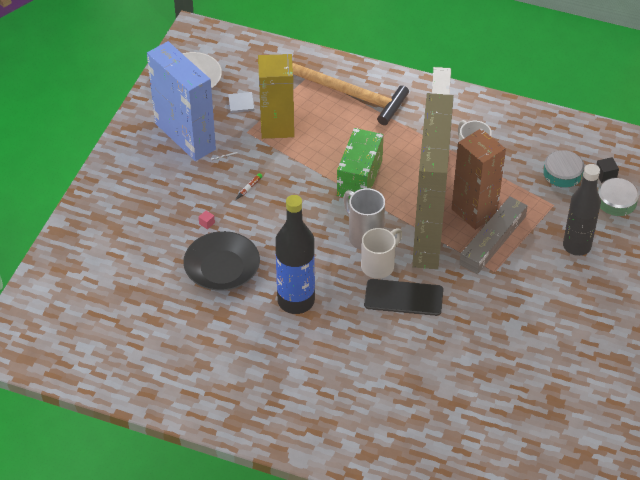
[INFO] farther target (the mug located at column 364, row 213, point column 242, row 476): point column 242, row 476
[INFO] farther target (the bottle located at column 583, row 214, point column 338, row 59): point column 338, row 59
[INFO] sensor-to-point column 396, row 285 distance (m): 3.14
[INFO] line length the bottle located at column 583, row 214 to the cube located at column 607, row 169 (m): 0.24
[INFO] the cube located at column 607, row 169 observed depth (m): 3.31
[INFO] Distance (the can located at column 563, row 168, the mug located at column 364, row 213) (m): 0.45
